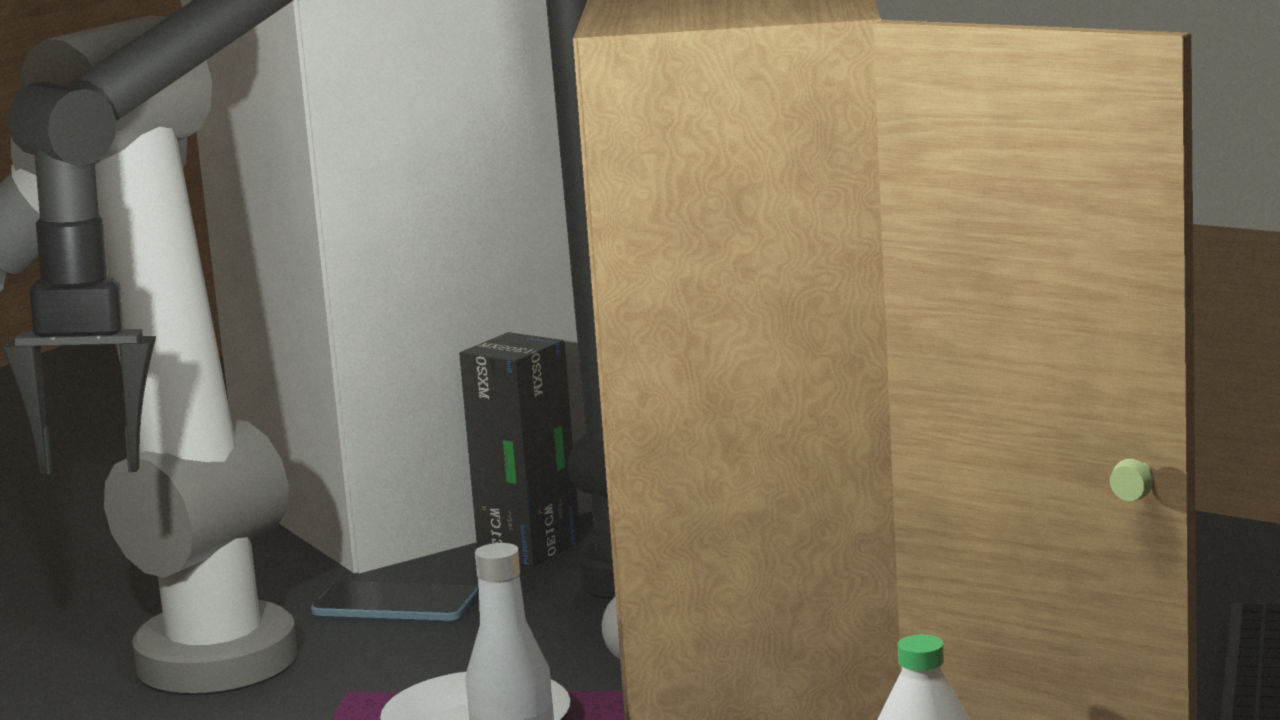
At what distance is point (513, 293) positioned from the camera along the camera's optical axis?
247.5cm

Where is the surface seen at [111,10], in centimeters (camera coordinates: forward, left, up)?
(518.6, 104.7, 69.3)

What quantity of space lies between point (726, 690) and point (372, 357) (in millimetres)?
647

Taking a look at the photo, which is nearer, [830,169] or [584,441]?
[830,169]

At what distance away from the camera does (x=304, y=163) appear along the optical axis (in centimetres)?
235.5

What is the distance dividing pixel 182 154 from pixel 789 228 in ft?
2.507

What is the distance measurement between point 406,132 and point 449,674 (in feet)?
1.705

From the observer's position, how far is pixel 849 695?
1896 millimetres

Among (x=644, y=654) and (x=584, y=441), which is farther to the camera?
(x=584, y=441)

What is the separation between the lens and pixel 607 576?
233.6 cm

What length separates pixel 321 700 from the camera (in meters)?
2.174

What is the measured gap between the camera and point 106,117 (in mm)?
1912

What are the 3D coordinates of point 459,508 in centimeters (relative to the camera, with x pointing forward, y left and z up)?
(249.4, 17.2, -14.2)

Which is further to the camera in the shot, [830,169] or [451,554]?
[451,554]

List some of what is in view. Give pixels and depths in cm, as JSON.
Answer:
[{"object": "phone", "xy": [395, 601], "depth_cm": 235.5}]

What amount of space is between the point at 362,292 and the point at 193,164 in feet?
10.216

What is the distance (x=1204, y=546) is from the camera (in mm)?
2372

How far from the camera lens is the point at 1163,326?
1.683 metres
